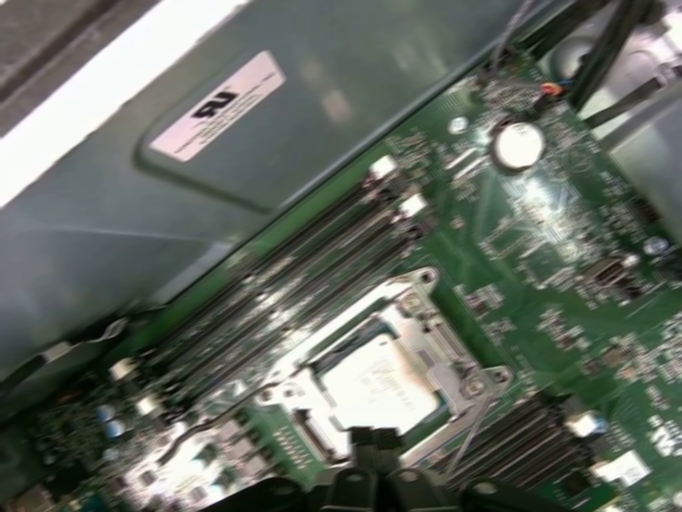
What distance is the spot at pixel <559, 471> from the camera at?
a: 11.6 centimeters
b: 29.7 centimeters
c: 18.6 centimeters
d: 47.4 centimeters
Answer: c
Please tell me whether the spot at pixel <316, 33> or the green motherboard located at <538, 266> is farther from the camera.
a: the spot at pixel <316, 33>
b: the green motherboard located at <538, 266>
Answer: b
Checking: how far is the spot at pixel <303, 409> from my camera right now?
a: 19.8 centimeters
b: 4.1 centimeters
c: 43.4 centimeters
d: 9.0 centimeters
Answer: a
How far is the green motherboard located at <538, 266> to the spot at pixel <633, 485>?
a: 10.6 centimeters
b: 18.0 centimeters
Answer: a
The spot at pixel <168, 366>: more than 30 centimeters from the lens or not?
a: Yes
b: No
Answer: b
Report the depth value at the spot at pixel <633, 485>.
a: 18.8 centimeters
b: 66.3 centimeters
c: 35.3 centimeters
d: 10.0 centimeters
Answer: a
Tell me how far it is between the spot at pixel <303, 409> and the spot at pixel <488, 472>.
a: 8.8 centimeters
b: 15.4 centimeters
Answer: a
